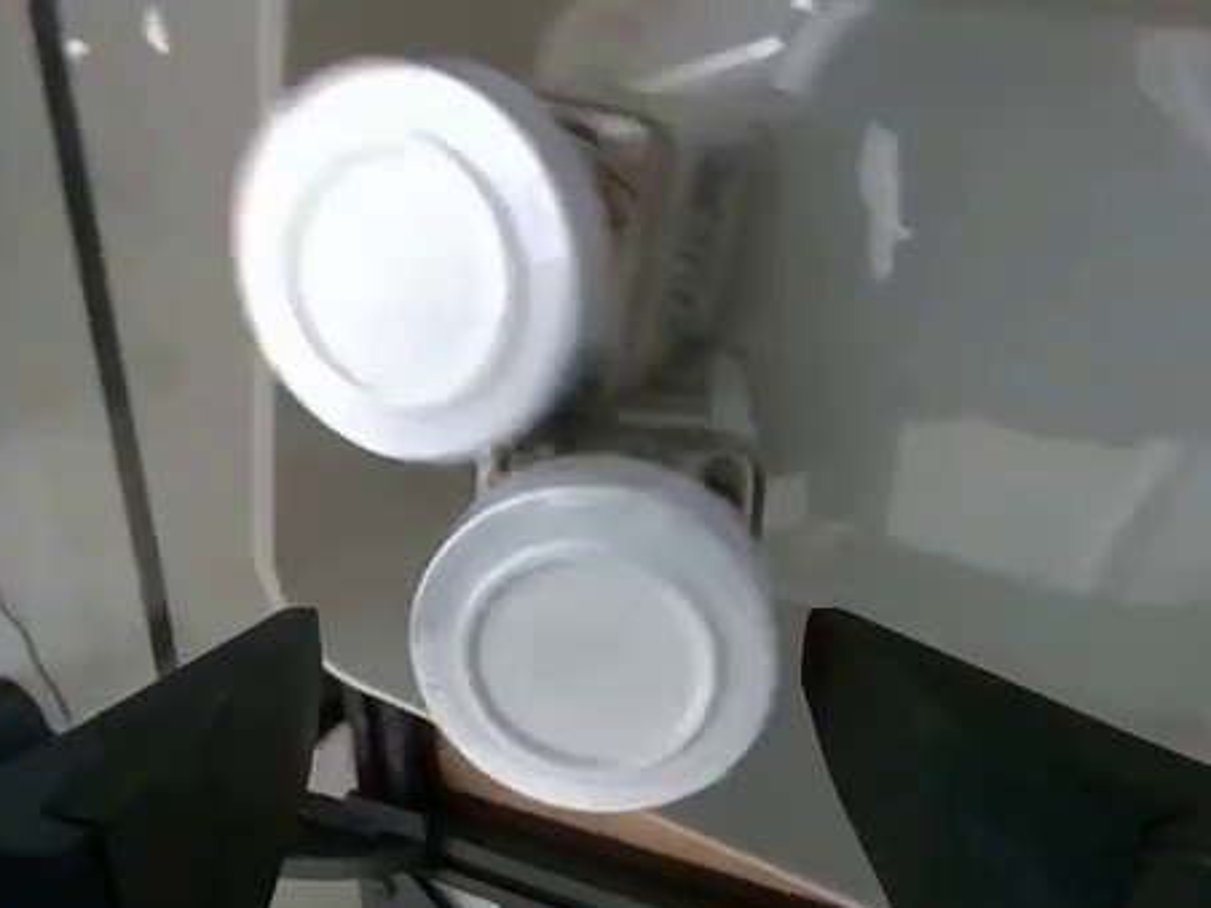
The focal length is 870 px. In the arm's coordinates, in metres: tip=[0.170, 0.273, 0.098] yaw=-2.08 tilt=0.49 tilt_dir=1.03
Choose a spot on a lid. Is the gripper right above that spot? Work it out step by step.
Lid: pixel (593, 625)
Going straight down, the gripper lands at: (577, 642)
Error right in the image ~ 0.007 m
Error up in the image ~ 0.010 m
Image right, in the arm's axes = (cos(yaw), sin(yaw)) = (cos(-2.08), sin(-2.08)) = (-0.487, -0.873)
Image up, in the arm's axes = (-sin(yaw), cos(yaw)) = (0.873, -0.487)
Move = error right * image right + error up * image up = 0.007 * (-0.487, -0.873) + 0.010 * (0.873, -0.487) = (0.005, -0.011) m
Goal = tip + move = (0.170, 0.273) + (0.005, -0.011) = (0.175, 0.262) m
Length of the move = sqrt(0.005**2 + (-0.011)**2) = 0.012 m
Lined up (within 0.02 m)? 0.012 < 0.02, so yes
